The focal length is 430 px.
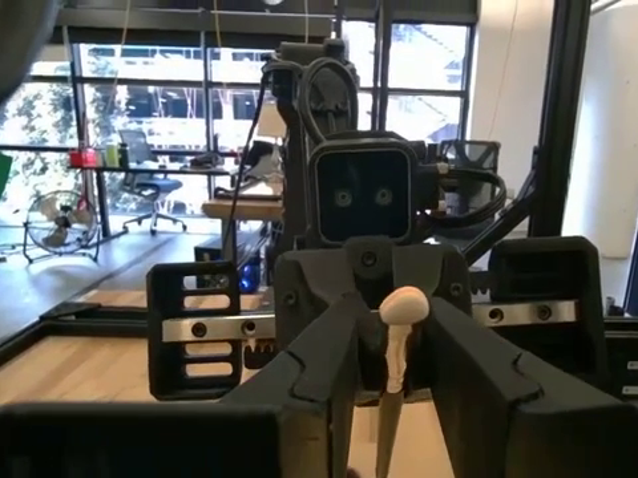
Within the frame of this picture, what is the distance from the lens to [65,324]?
67.6 centimetres

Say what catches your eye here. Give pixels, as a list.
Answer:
- slim pale-tipped makeup brush (399,319)

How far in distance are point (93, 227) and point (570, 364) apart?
447.8cm

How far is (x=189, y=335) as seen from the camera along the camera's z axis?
18.4 centimetres

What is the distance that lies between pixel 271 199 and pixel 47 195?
3.04 metres

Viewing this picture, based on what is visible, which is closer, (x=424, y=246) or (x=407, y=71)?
(x=424, y=246)

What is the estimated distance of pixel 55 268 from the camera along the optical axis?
11.791 ft

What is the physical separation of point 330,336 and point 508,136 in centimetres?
415.4

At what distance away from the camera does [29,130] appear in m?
4.34

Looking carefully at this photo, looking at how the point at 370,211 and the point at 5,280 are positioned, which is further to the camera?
the point at 5,280

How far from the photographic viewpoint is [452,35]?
3840 mm

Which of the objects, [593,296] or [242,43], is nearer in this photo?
[593,296]

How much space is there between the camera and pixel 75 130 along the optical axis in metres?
4.32

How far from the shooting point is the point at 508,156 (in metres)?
3.75

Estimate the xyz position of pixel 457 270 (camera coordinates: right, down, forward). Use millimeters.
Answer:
(58, 13, 175)

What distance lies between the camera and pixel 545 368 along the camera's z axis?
0.07 meters

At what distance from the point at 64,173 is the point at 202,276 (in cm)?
469.9

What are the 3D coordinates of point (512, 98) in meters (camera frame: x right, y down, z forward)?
(1.736, -1.258, 3.727)
